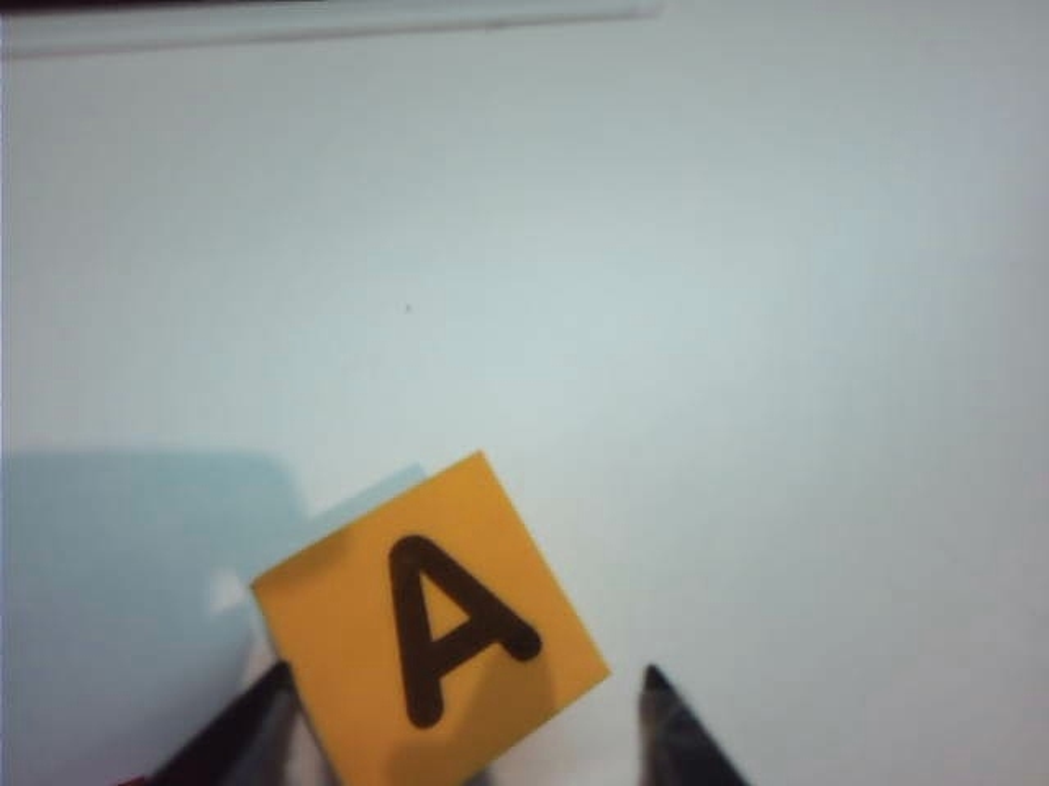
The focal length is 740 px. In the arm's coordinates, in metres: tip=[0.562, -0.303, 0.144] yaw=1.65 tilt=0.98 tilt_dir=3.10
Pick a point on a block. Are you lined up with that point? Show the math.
Block: pixel (426, 631)
Going straight down, the gripper lands at: (443, 710)
Offset right in the image ≈ -0.003 m
Offset up in the image ≈ 0.012 m
Image right, in the arm's axes = (cos(yaw), sin(yaw)) = (cos(1.65), sin(1.65)) = (-0.079, 0.997)
Image up, in the arm's axes = (-sin(yaw), cos(yaw)) = (-0.997, -0.079)
Move = offset right × image right + offset up × image up = -0.003 × (-0.079, 0.997) + 0.012 × (-0.997, -0.079) = (-0.012, -0.004) m
New position = tip + move = (0.562, -0.303) + (-0.012, -0.004) = (0.550, -0.307) m
Distance to move = √((-0.012)² + (-0.004)²) = 0.013 m
Lined up (within 0.02 m)? 0.013 < 0.02, so yes
